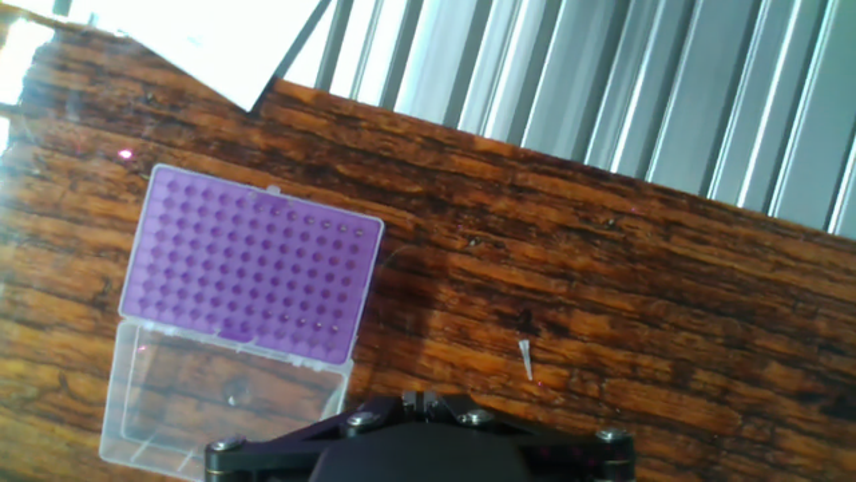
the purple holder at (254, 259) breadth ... 8.0 centimetres
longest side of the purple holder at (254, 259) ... 12.3 centimetres
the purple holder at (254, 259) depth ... 31.7 centimetres
